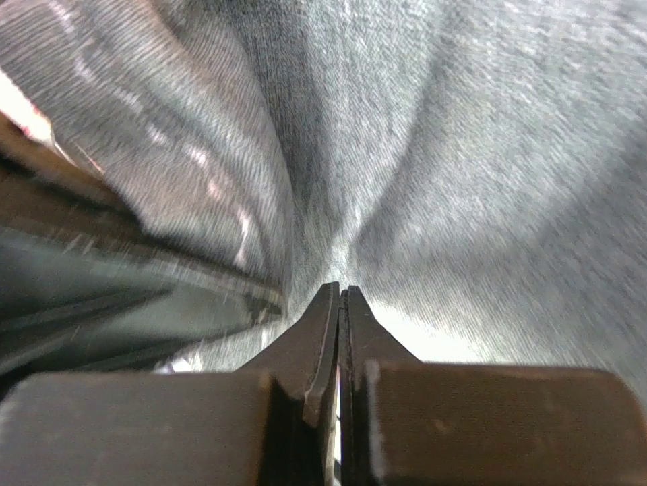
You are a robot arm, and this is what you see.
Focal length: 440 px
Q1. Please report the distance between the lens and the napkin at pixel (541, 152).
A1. 95 millimetres

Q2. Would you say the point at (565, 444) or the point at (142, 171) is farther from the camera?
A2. the point at (142, 171)

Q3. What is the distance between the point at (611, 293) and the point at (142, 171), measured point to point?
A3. 118 millimetres

